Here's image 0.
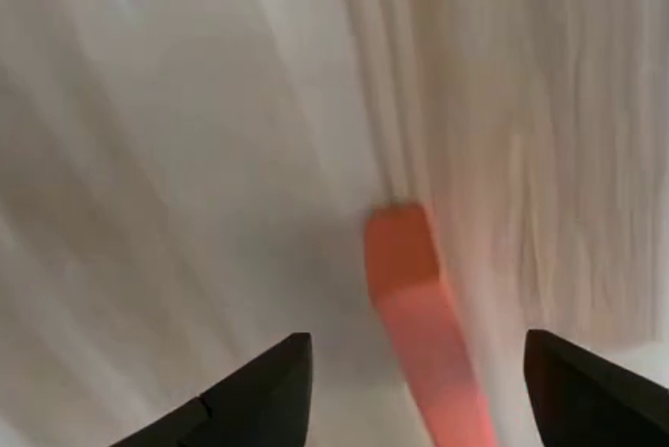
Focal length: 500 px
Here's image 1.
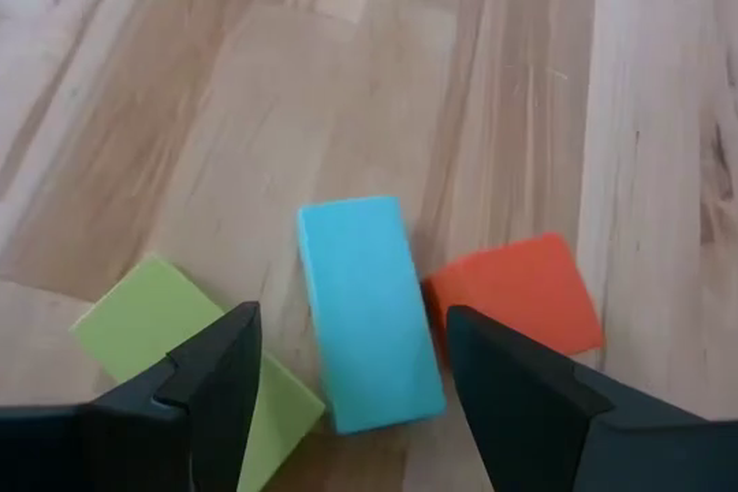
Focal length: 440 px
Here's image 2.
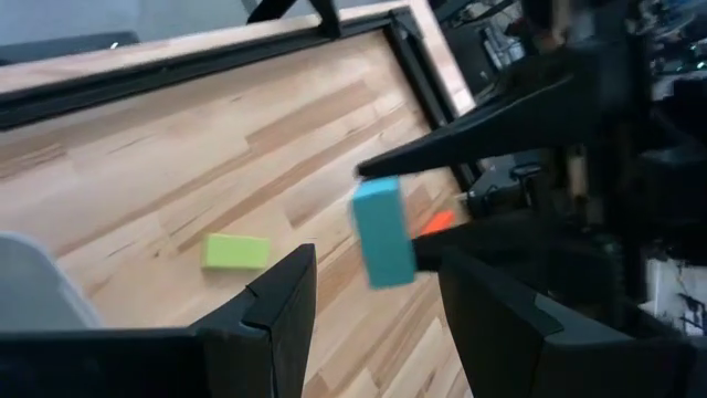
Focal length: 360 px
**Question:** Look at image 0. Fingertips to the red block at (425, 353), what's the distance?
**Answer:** 0.003 meters.

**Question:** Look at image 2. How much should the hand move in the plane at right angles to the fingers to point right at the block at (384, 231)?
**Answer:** 0.001 meters left, 0.010 meters up.

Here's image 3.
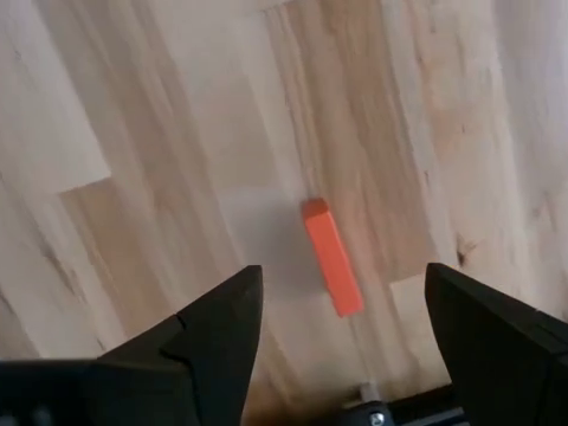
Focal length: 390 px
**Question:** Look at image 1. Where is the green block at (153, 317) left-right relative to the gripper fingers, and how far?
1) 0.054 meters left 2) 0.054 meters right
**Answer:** 1

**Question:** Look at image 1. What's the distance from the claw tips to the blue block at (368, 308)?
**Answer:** 0.009 meters.

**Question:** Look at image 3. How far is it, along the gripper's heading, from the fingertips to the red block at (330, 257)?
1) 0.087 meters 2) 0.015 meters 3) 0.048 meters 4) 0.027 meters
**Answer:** 1

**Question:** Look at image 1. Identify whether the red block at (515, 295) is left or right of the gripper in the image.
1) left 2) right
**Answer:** 2

